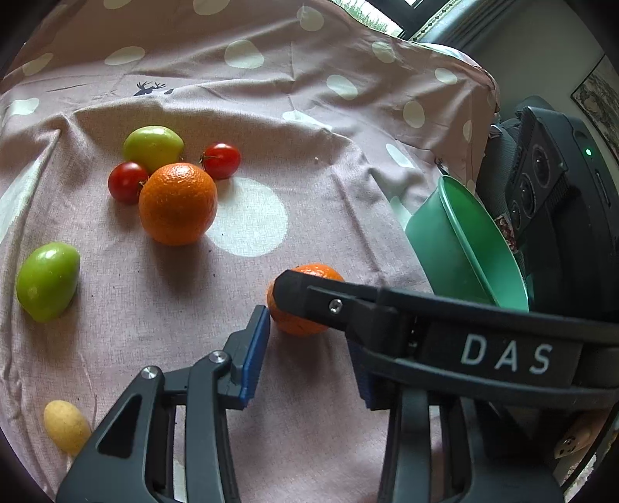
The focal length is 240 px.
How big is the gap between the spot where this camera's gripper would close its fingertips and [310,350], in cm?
2.4

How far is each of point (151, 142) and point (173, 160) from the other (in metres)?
0.02

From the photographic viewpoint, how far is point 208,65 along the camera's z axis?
226mm

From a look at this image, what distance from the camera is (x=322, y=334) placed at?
0.468 feet

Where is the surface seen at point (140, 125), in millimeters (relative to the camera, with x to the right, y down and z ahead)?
(-128, -96, 125)

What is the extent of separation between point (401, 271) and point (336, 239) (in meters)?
0.06

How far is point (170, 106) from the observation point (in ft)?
0.44

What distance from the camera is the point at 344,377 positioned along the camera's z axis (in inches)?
5.25

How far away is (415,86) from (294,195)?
505mm

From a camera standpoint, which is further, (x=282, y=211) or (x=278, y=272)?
(x=282, y=211)

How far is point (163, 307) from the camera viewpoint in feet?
0.35

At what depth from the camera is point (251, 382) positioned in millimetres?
74

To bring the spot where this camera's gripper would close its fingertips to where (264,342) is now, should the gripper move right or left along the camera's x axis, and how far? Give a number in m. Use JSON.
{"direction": "left", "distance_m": 0.020}

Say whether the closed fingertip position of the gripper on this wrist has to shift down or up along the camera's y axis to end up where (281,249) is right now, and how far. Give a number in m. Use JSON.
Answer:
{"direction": "up", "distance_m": 0.037}

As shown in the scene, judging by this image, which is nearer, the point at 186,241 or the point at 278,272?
the point at 186,241

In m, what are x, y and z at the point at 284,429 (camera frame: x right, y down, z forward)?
(-0.014, 0.094, 0.101)

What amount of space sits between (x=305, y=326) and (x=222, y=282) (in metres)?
0.06

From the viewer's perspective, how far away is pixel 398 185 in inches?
10.52

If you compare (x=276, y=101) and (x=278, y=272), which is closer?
(x=278, y=272)

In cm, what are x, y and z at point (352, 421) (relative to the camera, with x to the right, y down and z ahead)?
(2.6, 10.4, 11.9)

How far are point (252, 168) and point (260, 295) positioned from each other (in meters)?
0.11

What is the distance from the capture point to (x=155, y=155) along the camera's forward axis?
12.0cm

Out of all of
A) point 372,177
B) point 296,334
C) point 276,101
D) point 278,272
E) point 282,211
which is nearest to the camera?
point 296,334

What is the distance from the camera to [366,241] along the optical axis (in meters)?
0.18

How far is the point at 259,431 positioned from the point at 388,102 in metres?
0.57

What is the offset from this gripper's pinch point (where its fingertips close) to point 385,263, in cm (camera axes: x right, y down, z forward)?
(5.7, -2.7, 4.5)

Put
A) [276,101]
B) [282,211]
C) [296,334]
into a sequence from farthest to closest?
[276,101]
[282,211]
[296,334]
